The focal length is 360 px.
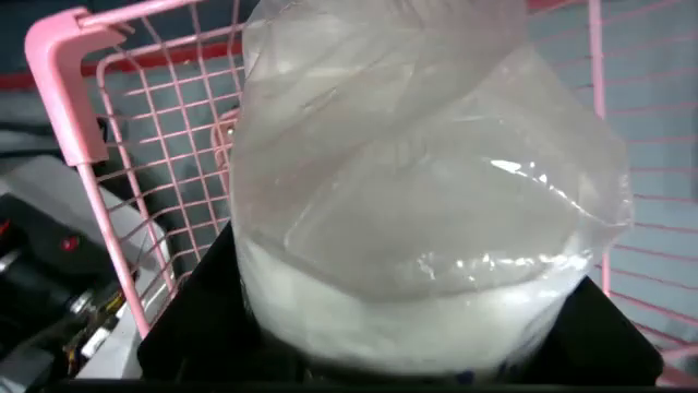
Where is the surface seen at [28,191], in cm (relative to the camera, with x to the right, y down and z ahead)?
(-57.4, -0.7, 64.1)

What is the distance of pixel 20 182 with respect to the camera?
0.634m

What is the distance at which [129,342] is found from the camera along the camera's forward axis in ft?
2.411

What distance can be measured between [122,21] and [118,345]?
2.481 feet

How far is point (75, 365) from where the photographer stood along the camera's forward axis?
75.4cm

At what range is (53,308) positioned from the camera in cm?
70.1

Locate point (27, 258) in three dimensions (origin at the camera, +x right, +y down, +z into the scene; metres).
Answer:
(-0.599, 0.117, 0.667)

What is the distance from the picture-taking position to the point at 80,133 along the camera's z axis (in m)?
0.214

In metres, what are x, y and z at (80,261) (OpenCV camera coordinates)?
(-0.511, 0.126, 0.680)

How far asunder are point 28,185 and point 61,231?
98 millimetres

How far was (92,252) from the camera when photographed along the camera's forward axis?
678 millimetres

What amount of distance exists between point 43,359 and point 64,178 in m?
0.446

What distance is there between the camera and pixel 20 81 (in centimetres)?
74.7

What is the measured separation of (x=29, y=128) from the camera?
0.773 meters

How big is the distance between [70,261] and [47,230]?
6.9 cm

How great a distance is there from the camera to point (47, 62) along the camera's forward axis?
20.2 centimetres
